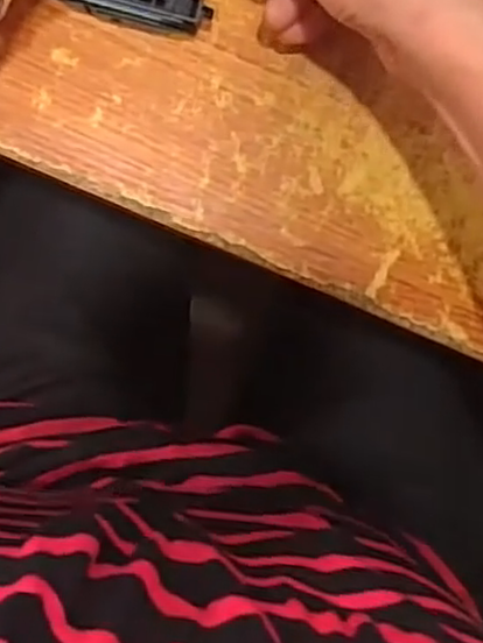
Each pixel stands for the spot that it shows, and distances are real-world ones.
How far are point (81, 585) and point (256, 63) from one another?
245mm

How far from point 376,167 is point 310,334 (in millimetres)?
135

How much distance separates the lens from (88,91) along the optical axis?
37.4cm

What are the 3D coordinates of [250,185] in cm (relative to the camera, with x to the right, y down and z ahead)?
(0.4, -6.7, 38.6)

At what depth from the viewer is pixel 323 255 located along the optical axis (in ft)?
1.286

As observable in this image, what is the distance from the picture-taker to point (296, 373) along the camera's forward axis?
1.630 feet

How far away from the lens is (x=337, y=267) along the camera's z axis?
39.3cm

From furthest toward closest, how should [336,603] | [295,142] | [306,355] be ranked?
[306,355]
[295,142]
[336,603]

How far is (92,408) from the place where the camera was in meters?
0.468

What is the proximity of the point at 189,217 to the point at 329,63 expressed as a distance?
10.4cm

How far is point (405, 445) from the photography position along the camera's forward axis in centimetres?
48.8

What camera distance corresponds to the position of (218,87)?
38.1cm

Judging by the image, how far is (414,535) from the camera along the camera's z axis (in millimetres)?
481

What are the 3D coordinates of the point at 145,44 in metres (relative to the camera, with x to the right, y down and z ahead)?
(-0.047, -0.136, 0.376)

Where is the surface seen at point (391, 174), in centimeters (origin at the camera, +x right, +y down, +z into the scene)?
(7.4, -7.4, 39.4)

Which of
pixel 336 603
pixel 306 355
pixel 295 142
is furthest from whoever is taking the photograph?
pixel 306 355

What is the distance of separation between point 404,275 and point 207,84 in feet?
0.441

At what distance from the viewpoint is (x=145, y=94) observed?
1.238 ft

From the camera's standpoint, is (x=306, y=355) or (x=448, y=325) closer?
(x=448, y=325)

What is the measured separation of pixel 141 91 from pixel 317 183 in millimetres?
97

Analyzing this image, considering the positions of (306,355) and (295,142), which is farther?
(306,355)

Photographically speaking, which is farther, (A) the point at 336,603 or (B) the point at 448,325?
(B) the point at 448,325

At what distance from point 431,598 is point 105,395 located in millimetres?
217
